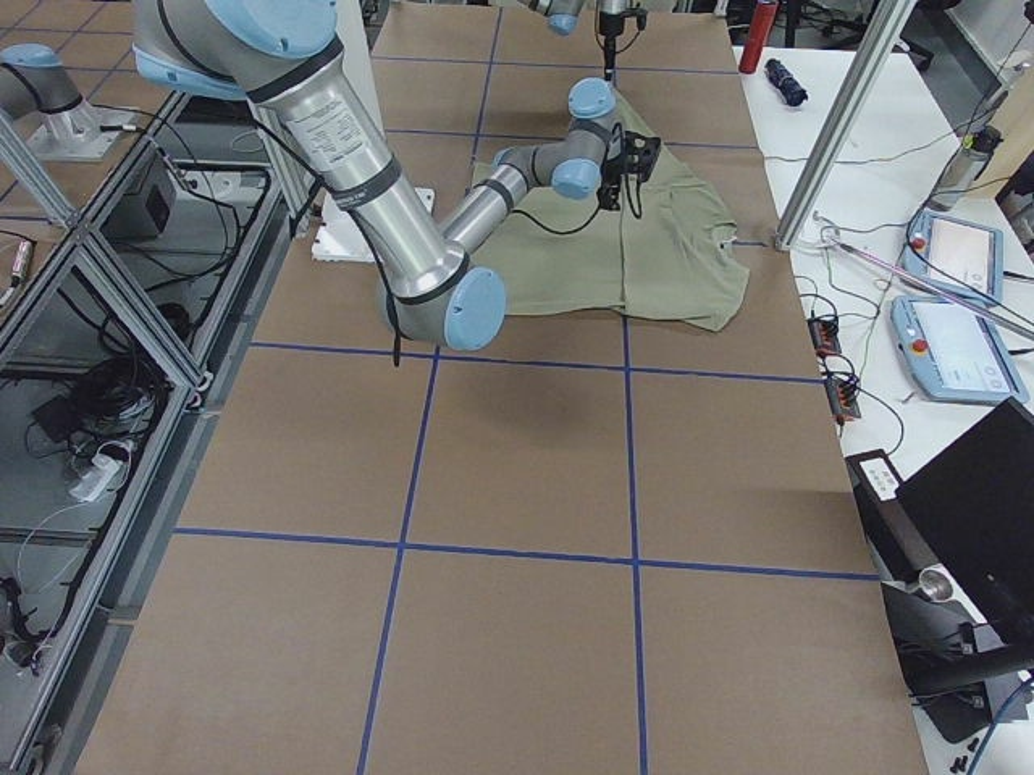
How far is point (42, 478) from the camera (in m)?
1.881
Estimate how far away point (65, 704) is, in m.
1.614
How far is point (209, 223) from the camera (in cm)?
254.2
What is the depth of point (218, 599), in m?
0.970
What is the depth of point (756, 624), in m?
0.951
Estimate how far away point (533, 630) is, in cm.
94.6
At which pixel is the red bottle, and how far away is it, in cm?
(760, 26), 197.5 cm
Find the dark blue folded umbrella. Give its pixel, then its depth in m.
(789, 87), 1.986 m
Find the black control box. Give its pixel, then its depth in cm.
(144, 207), 238.9 cm
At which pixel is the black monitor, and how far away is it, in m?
(975, 506), 0.865 m
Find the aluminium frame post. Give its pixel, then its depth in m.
(881, 36), 1.027 m
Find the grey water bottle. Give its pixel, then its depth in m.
(976, 149), 1.555 m
